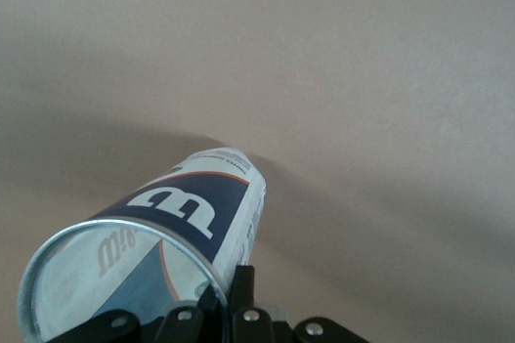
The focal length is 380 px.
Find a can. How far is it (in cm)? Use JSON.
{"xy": [148, 253], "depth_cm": 20.3}
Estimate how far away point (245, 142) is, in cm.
35.3
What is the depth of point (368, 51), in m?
0.335
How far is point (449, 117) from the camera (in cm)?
34.9
